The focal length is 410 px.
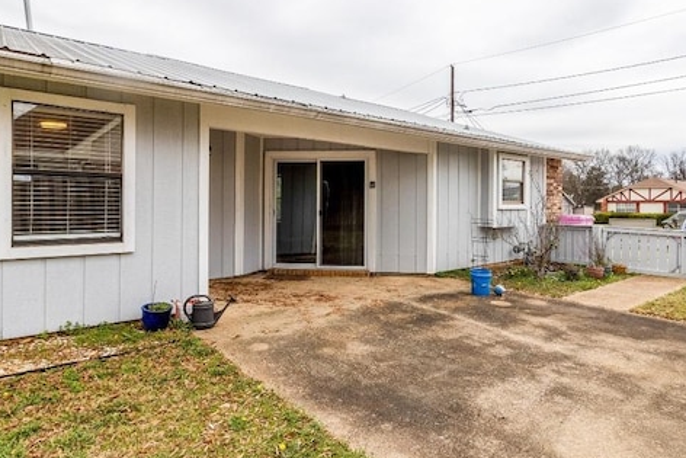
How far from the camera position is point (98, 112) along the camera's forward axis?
14.3ft

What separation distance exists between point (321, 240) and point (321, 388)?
516cm

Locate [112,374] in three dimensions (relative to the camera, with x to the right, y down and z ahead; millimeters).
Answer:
(-1784, 1130, 3350)

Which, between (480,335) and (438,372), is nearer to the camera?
(438,372)

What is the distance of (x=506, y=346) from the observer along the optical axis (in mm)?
4020

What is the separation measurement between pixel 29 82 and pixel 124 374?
9.37ft

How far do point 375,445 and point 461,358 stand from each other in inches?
64.5

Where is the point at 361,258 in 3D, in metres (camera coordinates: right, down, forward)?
(0.38, 0.57, 8.22)

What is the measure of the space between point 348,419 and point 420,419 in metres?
0.46

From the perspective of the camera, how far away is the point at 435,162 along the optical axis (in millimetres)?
7917

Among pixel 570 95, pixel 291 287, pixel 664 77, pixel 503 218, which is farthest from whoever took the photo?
pixel 570 95

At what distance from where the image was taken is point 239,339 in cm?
425

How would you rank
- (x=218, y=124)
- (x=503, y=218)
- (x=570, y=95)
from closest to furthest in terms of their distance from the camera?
(x=218, y=124), (x=503, y=218), (x=570, y=95)

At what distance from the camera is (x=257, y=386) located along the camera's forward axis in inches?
123

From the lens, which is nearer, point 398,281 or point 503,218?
point 398,281

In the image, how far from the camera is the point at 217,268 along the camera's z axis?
24.4 feet

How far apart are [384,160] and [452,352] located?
4875 mm

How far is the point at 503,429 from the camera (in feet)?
8.21

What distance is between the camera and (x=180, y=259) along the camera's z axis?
16.2 ft

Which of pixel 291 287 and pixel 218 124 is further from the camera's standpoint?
pixel 291 287

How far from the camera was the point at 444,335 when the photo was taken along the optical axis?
4401 millimetres

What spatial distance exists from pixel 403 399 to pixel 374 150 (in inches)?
225

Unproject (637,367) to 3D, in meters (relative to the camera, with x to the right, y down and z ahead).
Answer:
(2.55, 1.19, 3.47)
